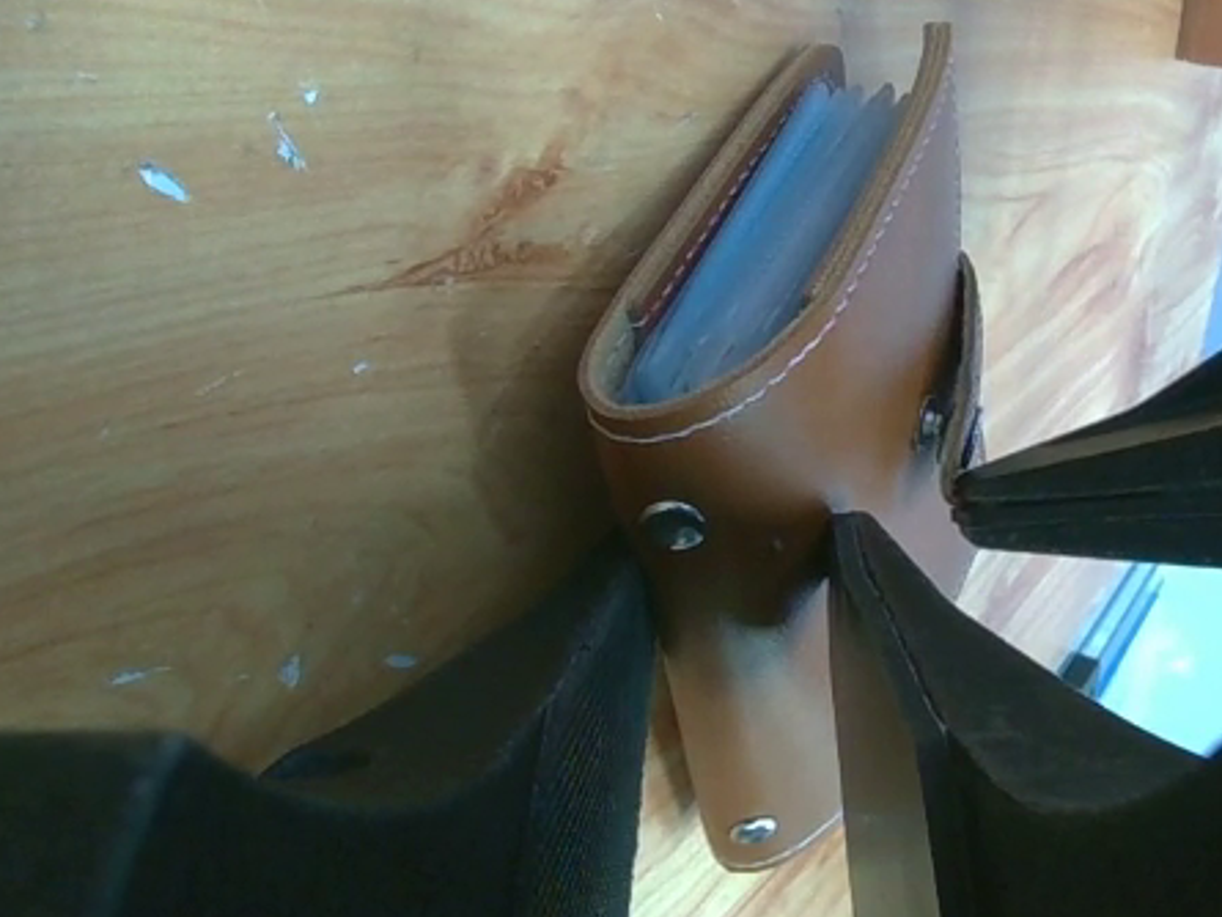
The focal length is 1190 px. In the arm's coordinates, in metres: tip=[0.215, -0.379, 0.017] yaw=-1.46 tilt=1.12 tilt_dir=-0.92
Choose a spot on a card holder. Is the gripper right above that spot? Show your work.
Card holder: at (784, 437)
Where the gripper would land: (653, 510)
Gap right in the picture ≈ -0.015 m (as if seen from straight overhead; perspective puts the point's pixel right of the landing spot)
Gap up in the picture ≈ 0.023 m
Picture right, in the arm's axes = (cos(yaw), sin(yaw)) = (cos(-1.46), sin(-1.46)) = (0.111, -0.994)
Picture up, in the arm's axes = (-sin(yaw), cos(yaw)) = (0.994, 0.111)
Move = gap right × picture right + gap up × picture up = -0.015 × (0.111, -0.994) + 0.023 × (0.994, 0.111) = (0.021, 0.017) m
New position = tip + move = (0.215, -0.379) + (0.021, 0.017) = (0.236, -0.362) m
Distance to move = √(0.021² + 0.017²) = 0.027 m
Lined up (within 0.02 m)? 0.027 ≥ 0.02, so no
